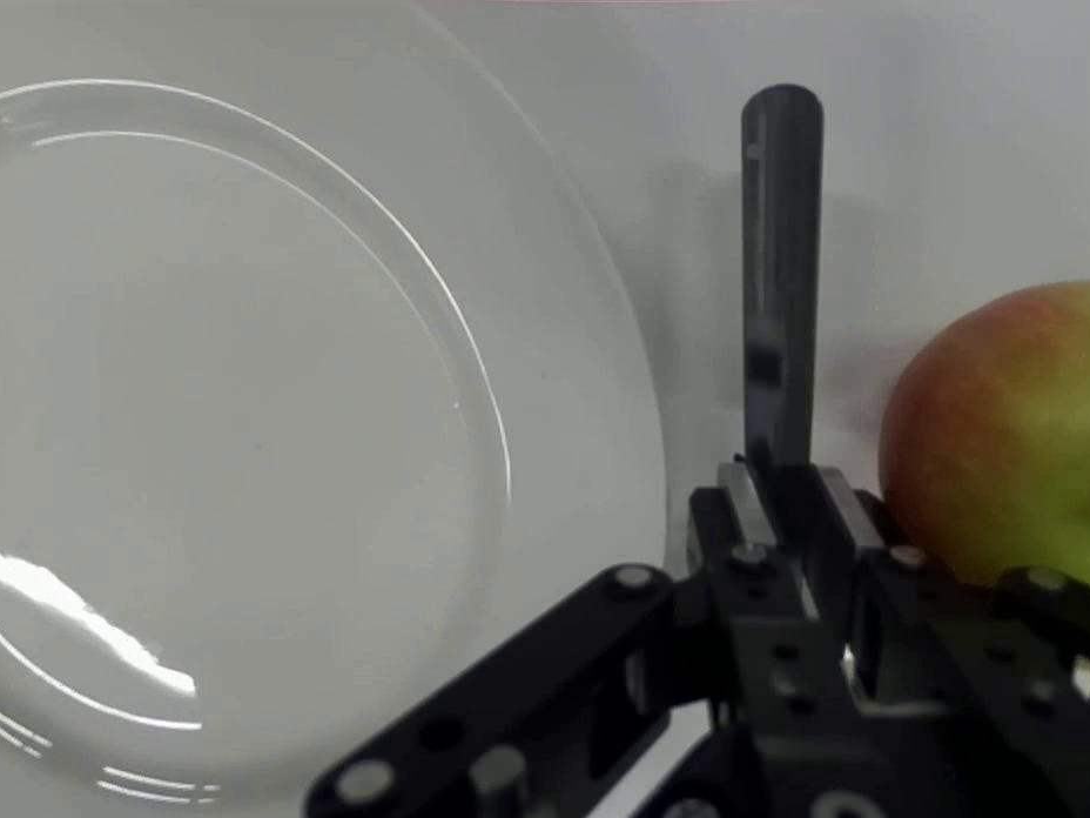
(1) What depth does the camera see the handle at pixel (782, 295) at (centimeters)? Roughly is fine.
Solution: 16
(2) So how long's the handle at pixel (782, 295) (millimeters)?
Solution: 77
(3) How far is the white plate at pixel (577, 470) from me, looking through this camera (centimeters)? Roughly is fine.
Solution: 20
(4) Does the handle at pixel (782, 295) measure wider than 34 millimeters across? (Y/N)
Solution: N
